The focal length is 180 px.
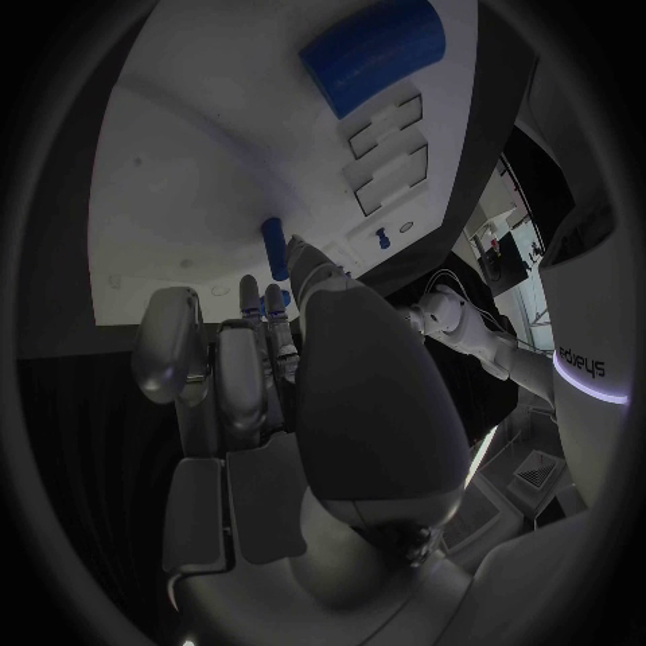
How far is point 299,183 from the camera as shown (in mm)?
120

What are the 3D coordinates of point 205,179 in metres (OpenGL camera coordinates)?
(-0.062, 0.063, -0.076)

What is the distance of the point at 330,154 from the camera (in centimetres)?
10.6

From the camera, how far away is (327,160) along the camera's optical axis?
4.35 inches

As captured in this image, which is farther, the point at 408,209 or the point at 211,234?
the point at 408,209

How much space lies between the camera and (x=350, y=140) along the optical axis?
8.8 cm

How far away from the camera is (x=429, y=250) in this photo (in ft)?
1.328

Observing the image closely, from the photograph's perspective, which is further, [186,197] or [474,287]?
[474,287]

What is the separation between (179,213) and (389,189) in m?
0.157

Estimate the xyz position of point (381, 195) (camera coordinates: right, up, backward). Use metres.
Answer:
(0.054, 0.088, -0.136)

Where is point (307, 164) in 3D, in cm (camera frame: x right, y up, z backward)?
(-0.8, 8.8, -10.8)

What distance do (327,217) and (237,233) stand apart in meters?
0.088

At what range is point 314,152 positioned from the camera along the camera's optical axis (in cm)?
10.1

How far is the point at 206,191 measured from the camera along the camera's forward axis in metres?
0.082

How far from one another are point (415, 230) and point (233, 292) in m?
0.279

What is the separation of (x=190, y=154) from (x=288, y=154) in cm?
5.9

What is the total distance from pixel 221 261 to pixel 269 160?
0.259 ft

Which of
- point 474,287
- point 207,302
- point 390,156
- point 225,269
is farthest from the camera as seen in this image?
point 474,287

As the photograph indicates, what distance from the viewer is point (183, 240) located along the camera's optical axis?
0.099 m

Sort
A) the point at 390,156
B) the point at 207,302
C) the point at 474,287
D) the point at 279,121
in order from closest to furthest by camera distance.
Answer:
1. the point at 279,121
2. the point at 390,156
3. the point at 207,302
4. the point at 474,287

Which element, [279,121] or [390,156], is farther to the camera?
[390,156]

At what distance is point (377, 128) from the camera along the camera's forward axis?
3.38 inches

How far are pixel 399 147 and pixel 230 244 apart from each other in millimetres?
138
